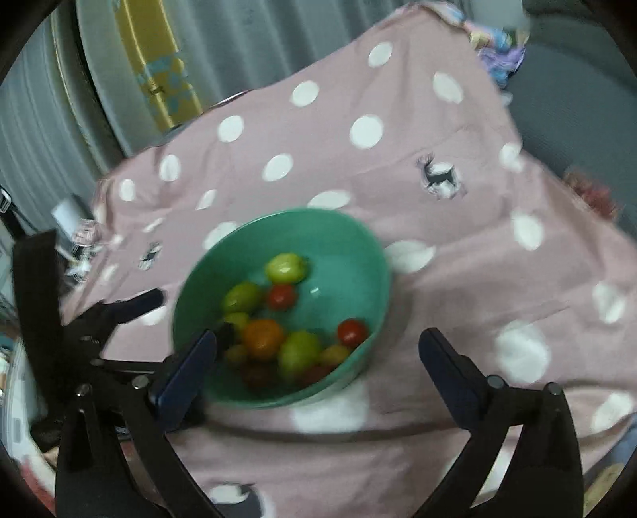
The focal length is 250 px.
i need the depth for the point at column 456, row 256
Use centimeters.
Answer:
around 25cm
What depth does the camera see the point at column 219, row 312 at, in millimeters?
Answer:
around 264mm
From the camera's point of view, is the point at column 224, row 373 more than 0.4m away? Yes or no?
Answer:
no
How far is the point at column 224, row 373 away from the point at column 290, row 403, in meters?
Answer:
around 0.11m
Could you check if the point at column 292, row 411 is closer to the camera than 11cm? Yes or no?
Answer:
no
